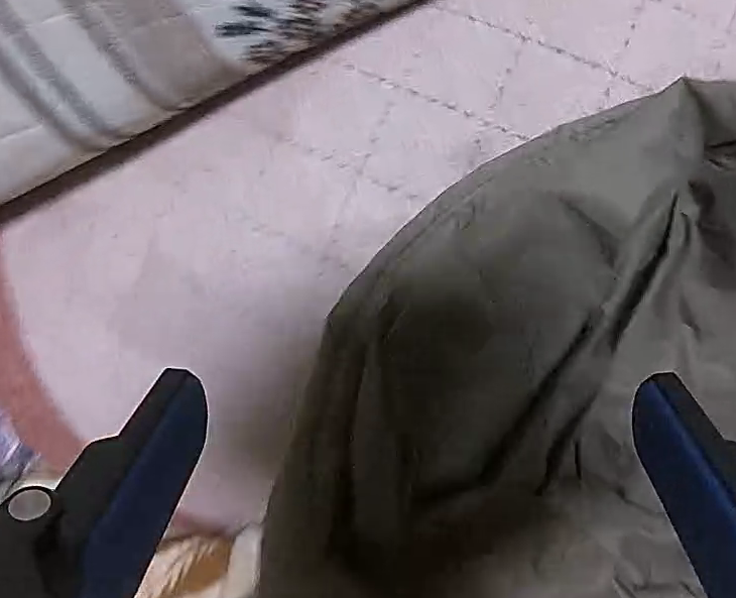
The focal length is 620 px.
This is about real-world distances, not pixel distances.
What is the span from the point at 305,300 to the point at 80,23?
5.18 inches

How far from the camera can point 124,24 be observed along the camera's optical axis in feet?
0.600

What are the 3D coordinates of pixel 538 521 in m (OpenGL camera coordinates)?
(0.059, -0.081, -0.206)

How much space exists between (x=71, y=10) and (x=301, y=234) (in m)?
0.118

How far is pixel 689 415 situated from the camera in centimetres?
9.0

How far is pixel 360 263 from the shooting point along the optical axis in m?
0.229

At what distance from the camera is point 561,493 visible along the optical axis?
206mm

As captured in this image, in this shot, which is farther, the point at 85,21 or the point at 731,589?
the point at 85,21

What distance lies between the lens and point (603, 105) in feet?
0.644

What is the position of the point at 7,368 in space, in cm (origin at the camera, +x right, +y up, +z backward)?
(-19.6, -4.4, -29.7)

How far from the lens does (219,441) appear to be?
27.3cm

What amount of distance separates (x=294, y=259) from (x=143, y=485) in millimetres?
152

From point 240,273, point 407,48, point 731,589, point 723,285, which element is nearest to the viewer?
point 731,589

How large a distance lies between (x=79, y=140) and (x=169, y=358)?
9.9cm

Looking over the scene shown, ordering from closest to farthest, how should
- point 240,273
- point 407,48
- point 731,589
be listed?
point 731,589 < point 407,48 < point 240,273

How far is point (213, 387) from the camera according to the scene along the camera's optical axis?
261mm

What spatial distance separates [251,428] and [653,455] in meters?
0.196

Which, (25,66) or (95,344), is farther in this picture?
(95,344)

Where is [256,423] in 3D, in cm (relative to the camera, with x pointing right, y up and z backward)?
(-4.8, -5.4, -26.2)

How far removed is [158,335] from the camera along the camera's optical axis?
10.11 inches

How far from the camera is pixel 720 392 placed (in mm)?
195

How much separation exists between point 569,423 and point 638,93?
0.381 ft

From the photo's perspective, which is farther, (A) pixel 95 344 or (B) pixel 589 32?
(A) pixel 95 344
